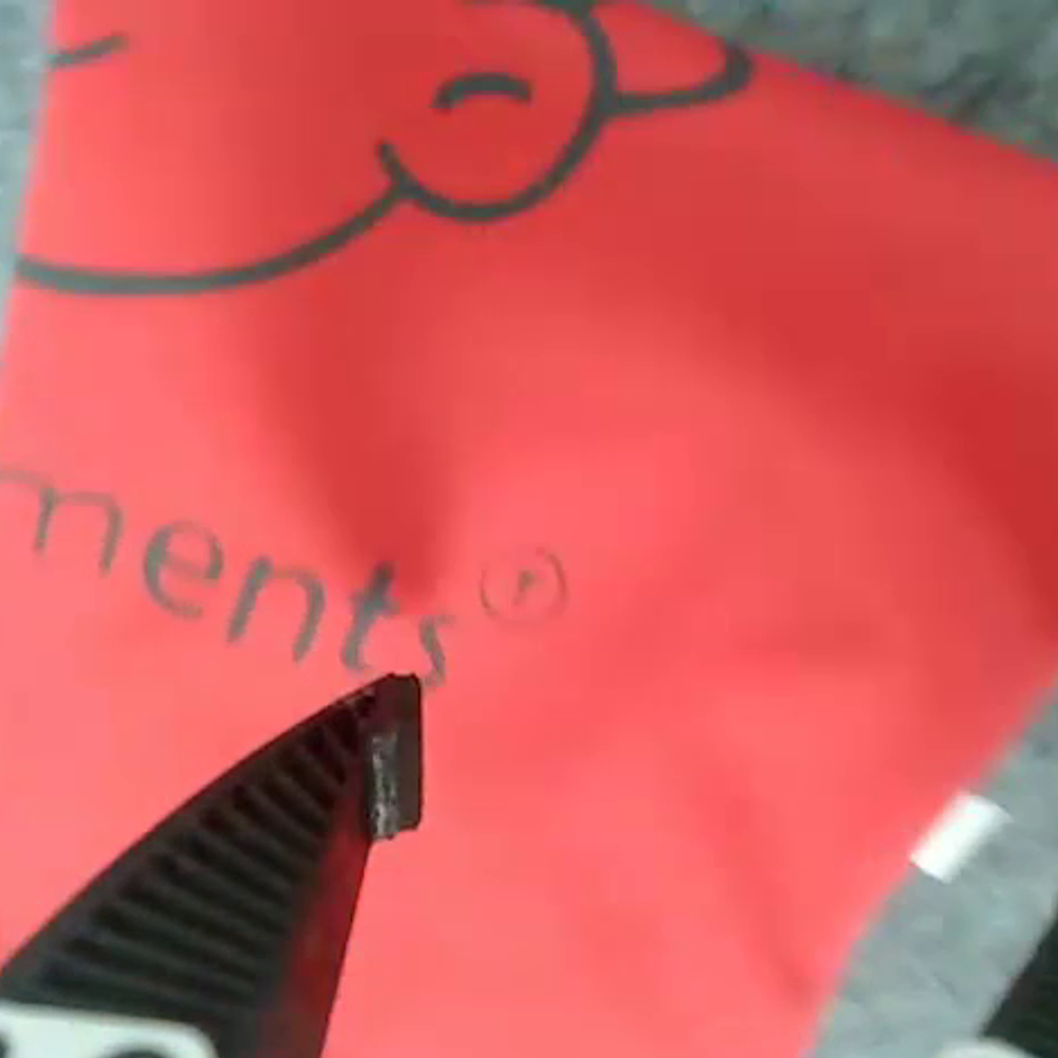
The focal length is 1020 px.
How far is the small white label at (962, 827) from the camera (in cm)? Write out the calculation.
Real size ≈ 1.9 cm
Edges: (923, 872), (987, 801)
Apparent size = √((987 - 923)² + (872 - 801)²) = 96 px
Distance from the camera = focal length · real size / apparent size = 1020 · 1.9 / 96 = 20.2 cm
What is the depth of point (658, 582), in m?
0.175
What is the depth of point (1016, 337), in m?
0.152
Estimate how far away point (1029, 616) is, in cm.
17.2
